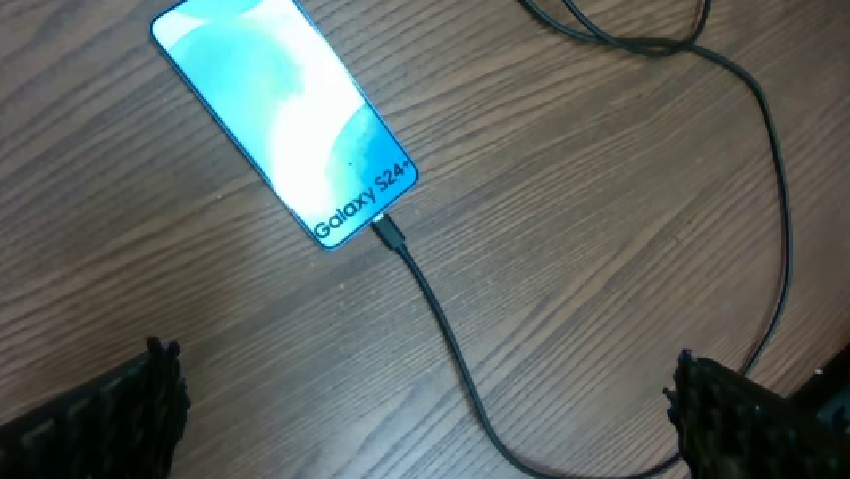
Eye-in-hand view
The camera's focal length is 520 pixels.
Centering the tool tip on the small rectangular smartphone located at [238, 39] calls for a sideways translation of 10.7 centimeters left.
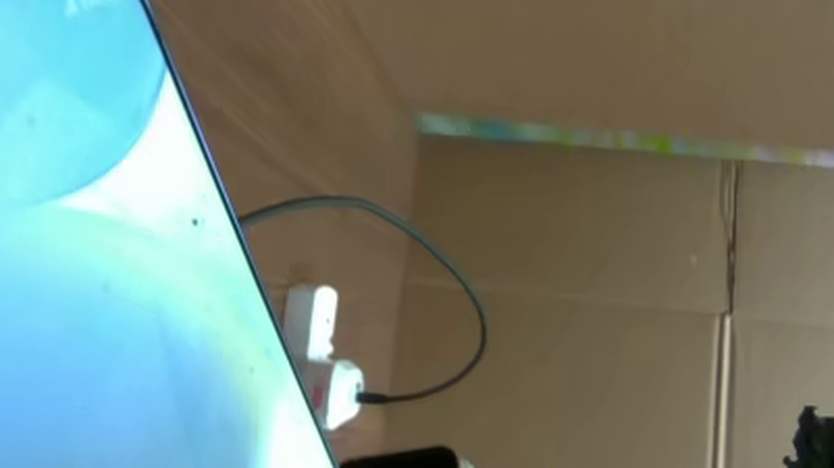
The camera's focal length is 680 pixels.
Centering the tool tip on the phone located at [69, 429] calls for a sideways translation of 3.9 centimeters left.
